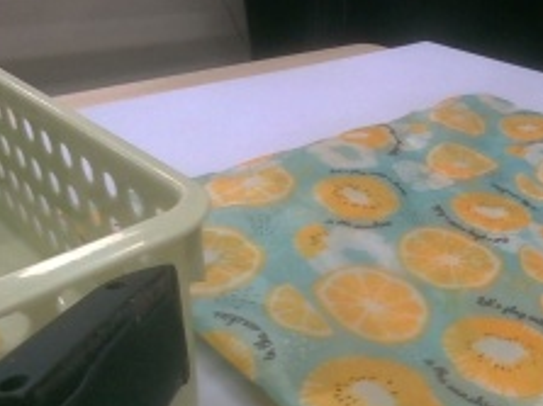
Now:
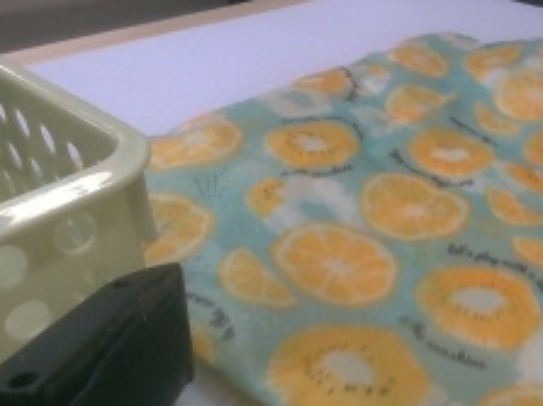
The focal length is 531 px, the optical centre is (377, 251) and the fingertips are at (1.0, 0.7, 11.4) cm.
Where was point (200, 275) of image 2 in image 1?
[249, 303]
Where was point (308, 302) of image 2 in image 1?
[343, 335]
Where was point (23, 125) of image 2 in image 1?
[87, 171]
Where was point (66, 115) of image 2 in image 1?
[132, 166]
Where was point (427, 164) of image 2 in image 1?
[466, 217]
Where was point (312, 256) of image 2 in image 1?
[351, 295]
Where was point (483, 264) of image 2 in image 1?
[510, 317]
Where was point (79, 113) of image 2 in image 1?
[144, 165]
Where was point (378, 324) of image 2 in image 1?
[405, 362]
